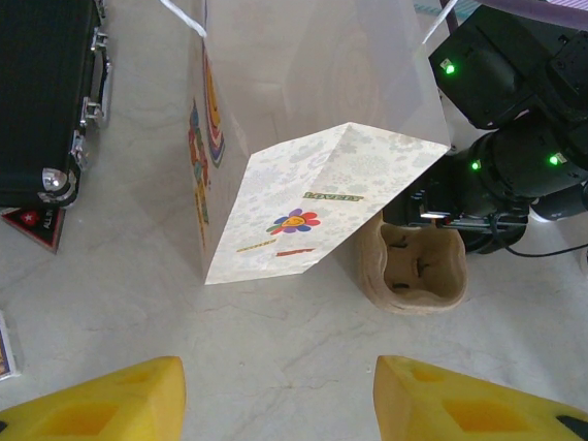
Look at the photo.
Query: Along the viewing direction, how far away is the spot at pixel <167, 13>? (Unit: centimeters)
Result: 53.1 cm
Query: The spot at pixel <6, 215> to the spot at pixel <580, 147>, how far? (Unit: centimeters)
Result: 46.9 cm
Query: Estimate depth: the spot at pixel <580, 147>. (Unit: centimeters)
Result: 24.2 cm
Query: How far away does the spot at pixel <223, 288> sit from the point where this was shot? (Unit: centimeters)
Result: 42.1 cm
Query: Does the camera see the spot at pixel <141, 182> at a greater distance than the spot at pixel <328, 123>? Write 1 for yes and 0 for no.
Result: 1
